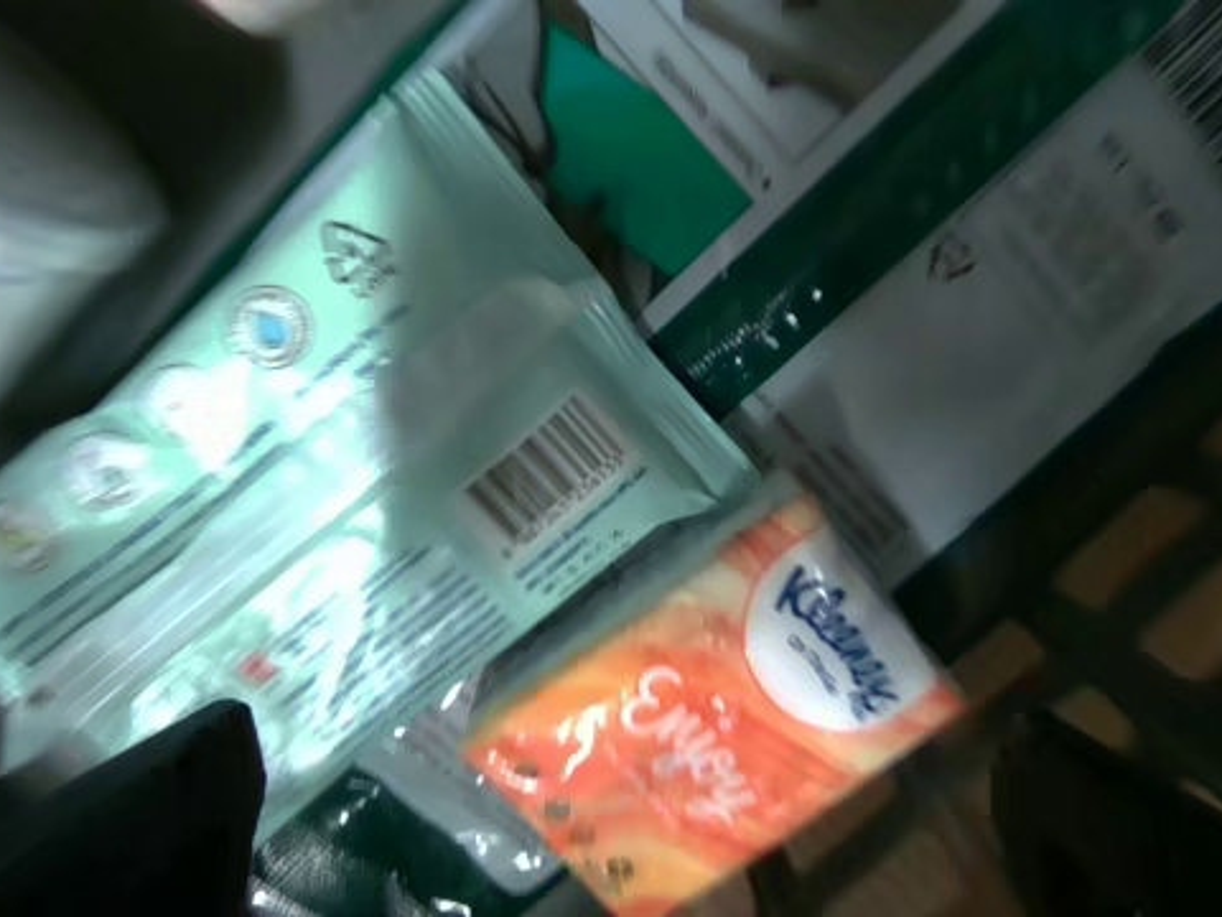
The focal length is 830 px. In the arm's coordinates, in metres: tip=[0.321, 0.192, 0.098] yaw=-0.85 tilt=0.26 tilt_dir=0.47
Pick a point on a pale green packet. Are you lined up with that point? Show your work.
Pale green packet: at (406, 403)
Where the gripper would land: (601, 611)
Gap right in the image ≈ -0.031 m
Gap up in the image ≈ 0.034 m
Image right, in the arm's axes = (cos(yaw), sin(yaw)) = (cos(-0.85), sin(-0.85)) = (0.660, -0.751)
Image up, in the arm's axes = (-sin(yaw), cos(yaw)) = (0.751, 0.660)
Move = gap right · image right + gap up · image up = -0.031 · (0.660, -0.751) + 0.034 · (0.751, 0.660) = (0.005, 0.046) m
New position = tip + move = (0.321, 0.192) + (0.005, 0.046) = (0.326, 0.238) m
Length of the move = √(0.005² + 0.046²) = 0.046 m
Lined up (within 0.02 m)? 0.046 ≥ 0.02, so no
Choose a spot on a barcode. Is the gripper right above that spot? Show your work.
Barcode: at (563, 459)
Where the gripper would land: (601, 611)
Gap right in the image ≈ -0.006 m
Gap up in the image ≈ 0.025 m
Image right, in the arm's axes = (cos(yaw), sin(yaw)) = (cos(-0.85), sin(-0.85)) = (0.660, -0.751)
Image up, in the arm's axes = (-sin(yaw), cos(yaw)) = (0.751, 0.660)
Move = gap right · image right + gap up · image up = -0.006 · (0.660, -0.751) + 0.025 · (0.751, 0.660) = (0.015, 0.021) m
New position = tip + move = (0.321, 0.192) + (0.015, 0.021) = (0.336, 0.213) m
Length of the move = √(0.015² + 0.021²) = 0.026 m
Lined up (within 0.02 m)? 0.026 ≥ 0.02, so no
